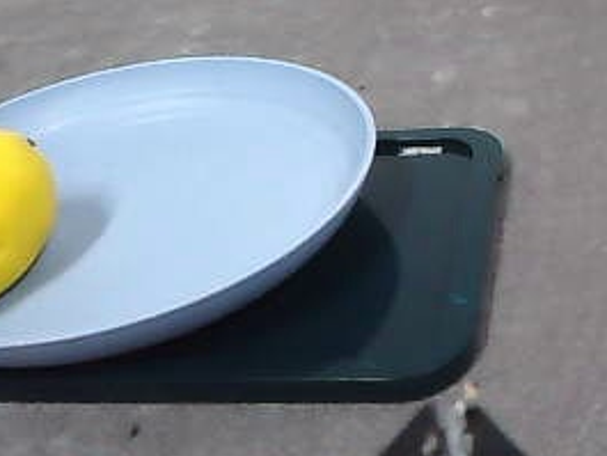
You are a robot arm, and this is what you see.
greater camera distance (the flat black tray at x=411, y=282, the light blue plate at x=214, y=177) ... the light blue plate
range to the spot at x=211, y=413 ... 0.33 m
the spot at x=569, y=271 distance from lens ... 0.35 m
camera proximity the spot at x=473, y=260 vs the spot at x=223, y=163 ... the spot at x=473, y=260
